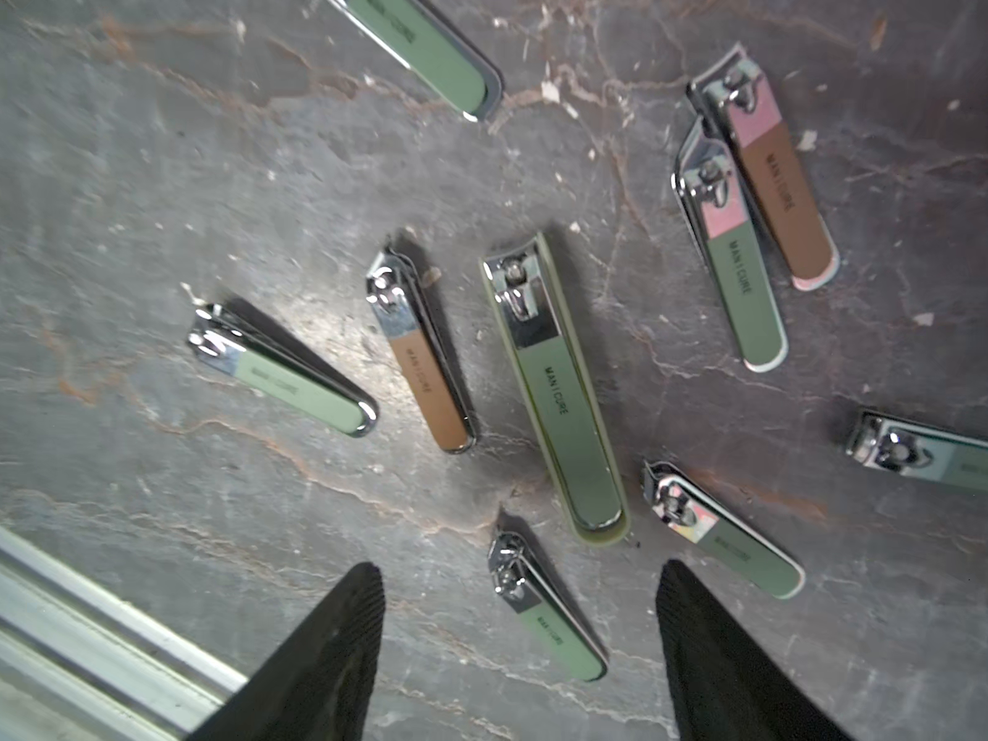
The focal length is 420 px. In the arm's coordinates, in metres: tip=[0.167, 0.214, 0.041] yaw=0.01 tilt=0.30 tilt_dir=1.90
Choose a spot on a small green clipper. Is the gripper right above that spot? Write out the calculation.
Small green clipper: pixel (543, 608)
Where the gripper would land: (534, 513)
Gap right in the image ≈ 0.004 m
Gap up in the image ≈ -0.024 m
Image right, in the arm's axes = (cos(yaw), sin(yaw)) = (cos(0.01), sin(0.01)) = (1.000, 0.010)
Image up, in the arm's axes = (-sin(yaw), cos(yaw)) = (-0.010, 1.000)
Move = gap right * image right + gap up * image up = 0.004 * (1.000, 0.010) + (-0.024) * (-0.010, 1.000) = (0.004, -0.024) m
Goal = tip + move = (0.167, 0.214) + (0.004, -0.024) = (0.171, 0.190) m
Length of the move = sqrt(0.004^2 + (-0.024)^2) = 0.024 m
Lined up (within 0.02 m)? 0.024 >= 0.02, so no
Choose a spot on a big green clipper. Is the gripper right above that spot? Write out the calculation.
Big green clipper: pixel (557, 391)
Where the gripper would land: (534, 513)
Gap right in the image ≈ 0.006 m
Gap up in the image ≈ 0.039 m
Image right, in the arm's axes = (cos(yaw), sin(yaw)) = (cos(0.01), sin(0.01)) = (1.000, 0.010)
Image up, in the arm's axes = (-sin(yaw), cos(yaw)) = (-0.010, 1.000)
Move = gap right * image right + gap up * image up = 0.006 * (1.000, 0.010) + 0.039 * (-0.010, 1.000) = (0.006, 0.039) m
Goal = tip + move = (0.167, 0.214) + (0.006, 0.039) = (0.173, 0.253) m
Length of the move = sqrt(0.006^2 + 0.039^2) = 0.039 m
Lined up (within 0.02 m)? 0.039 >= 0.02, so no
